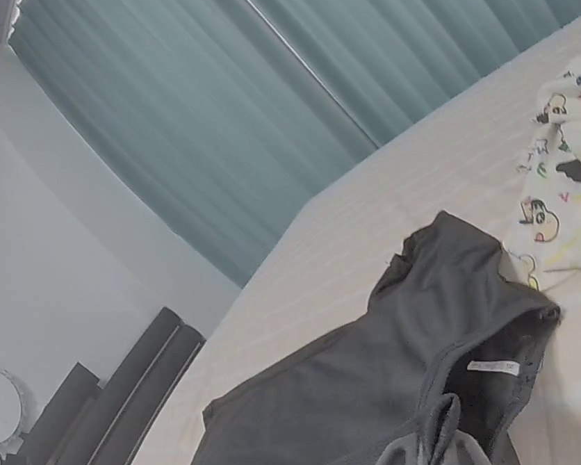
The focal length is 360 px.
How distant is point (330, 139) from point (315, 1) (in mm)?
680

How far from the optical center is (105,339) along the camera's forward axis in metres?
2.237

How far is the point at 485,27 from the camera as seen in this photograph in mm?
1232

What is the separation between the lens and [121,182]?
2.725 m

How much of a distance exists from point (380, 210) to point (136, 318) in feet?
7.006

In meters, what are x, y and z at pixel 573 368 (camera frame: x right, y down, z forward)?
(0.171, 0.088, 0.168)

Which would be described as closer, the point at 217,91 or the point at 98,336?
the point at 217,91

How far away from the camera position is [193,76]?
1.981m

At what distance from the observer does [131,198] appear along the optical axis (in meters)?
2.718

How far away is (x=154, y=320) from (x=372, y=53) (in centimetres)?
205.2

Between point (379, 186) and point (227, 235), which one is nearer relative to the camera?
point (379, 186)

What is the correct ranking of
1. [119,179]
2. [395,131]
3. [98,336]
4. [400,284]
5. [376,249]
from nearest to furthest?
[400,284] → [376,249] → [395,131] → [98,336] → [119,179]

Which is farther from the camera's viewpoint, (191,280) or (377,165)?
(191,280)

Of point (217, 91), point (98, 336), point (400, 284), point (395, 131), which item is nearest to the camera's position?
point (400, 284)

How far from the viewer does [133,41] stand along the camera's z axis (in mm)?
1971

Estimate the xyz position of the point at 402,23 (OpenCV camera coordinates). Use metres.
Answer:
(0.424, -0.911, 1.389)

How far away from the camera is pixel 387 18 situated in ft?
4.612

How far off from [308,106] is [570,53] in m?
1.366

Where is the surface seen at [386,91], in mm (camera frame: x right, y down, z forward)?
(416, -664, 1593)

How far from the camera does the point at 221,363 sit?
2.754ft

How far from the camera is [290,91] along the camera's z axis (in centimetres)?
182.9

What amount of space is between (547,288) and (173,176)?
8.168 feet

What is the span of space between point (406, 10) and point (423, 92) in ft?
1.224
